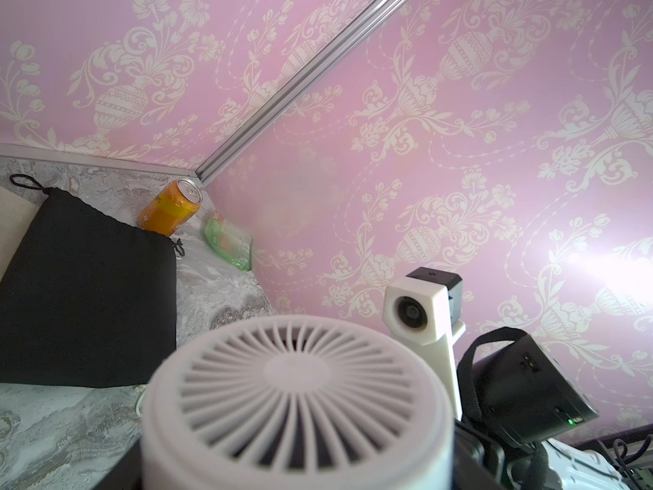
Q: Would tapping the orange can near <174, 205> from the right move it closer to the middle of the image?
A: no
Q: Is the orange can near <174, 205>'s pixel x-coordinate less than half the image width?
A: yes
Q: Suppose the gripper grabbed at its current spot and missed the black cloth pouch near <79, 320>; from the camera's view, was the black cloth pouch near <79, 320> to the left or right of the miss?
A: left
